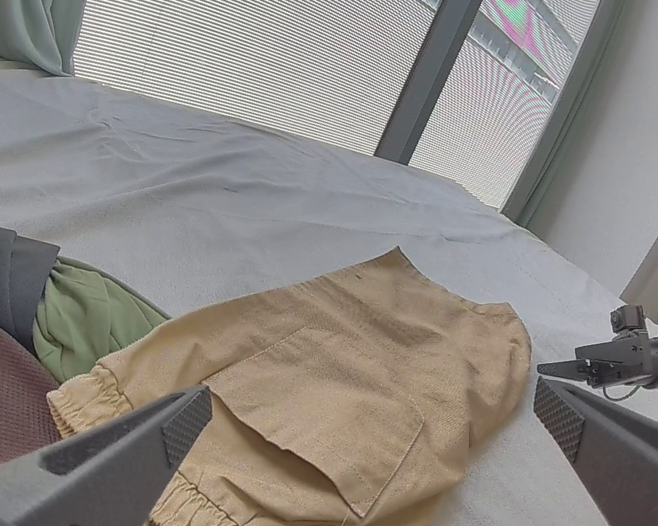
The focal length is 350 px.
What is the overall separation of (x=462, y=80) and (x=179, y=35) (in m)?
1.206

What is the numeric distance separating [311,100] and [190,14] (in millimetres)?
537

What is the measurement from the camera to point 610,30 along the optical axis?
1363 mm

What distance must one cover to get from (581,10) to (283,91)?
1916 mm

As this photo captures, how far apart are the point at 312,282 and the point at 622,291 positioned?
202.5 cm

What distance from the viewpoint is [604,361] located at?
32.9 centimetres

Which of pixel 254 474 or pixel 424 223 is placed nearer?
pixel 254 474

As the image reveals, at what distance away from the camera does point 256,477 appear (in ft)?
0.547

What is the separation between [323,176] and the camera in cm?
82.0

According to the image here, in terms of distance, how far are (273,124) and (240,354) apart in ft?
3.754

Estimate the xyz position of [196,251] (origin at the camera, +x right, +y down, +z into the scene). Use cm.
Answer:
(-14.5, -1.1, 37.2)

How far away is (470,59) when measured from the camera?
133.4 centimetres

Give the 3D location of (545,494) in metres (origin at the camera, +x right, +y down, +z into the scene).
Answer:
(0.185, 0.214, 0.246)

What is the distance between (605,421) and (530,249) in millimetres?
1119

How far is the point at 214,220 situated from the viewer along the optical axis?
1.450 ft

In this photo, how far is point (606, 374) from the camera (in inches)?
12.69

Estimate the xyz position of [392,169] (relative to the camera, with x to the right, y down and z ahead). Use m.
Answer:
(0.244, -0.360, 1.284)

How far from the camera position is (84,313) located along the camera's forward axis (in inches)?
8.02

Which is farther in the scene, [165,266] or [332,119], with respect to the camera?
[332,119]

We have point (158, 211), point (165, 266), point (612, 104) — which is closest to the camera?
point (165, 266)

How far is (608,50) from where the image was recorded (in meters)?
1.428

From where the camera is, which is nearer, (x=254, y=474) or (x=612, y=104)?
(x=254, y=474)

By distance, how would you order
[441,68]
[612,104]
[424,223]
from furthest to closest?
[612,104]
[441,68]
[424,223]
